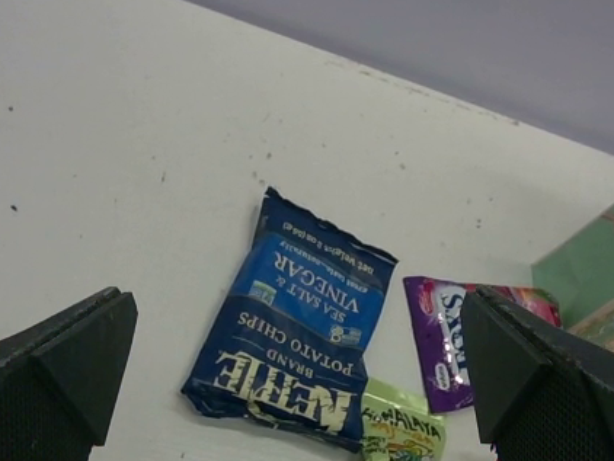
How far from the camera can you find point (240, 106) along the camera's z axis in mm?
624

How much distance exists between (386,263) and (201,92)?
27.2 centimetres

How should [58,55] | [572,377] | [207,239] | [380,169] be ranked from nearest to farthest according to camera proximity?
[572,377]
[207,239]
[58,55]
[380,169]

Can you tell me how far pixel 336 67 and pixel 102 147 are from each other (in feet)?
1.063

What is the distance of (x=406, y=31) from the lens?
71.9 centimetres

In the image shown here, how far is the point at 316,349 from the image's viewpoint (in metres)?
0.471

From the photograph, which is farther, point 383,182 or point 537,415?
point 383,182

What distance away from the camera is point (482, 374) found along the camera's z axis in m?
0.130

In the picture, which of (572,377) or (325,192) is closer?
(572,377)

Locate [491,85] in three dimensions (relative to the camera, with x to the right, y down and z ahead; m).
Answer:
(0.256, -0.202, 0.779)

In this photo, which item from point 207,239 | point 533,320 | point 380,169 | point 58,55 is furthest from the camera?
point 380,169

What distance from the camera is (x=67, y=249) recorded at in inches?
18.35

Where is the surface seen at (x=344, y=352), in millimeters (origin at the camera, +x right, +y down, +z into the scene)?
(32, 103, 480)

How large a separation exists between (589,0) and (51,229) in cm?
65.1

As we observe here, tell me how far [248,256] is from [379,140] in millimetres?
253

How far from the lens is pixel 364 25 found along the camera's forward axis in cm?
71.4

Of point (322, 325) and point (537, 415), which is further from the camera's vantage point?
point (322, 325)

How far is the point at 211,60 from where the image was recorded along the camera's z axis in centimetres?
64.7

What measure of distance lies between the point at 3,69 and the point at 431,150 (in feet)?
1.548

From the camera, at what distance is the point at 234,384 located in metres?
0.425

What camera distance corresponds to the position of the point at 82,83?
564 millimetres

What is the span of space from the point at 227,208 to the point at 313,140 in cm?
14.6

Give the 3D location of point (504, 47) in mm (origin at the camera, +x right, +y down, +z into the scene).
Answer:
(257, -239, 731)
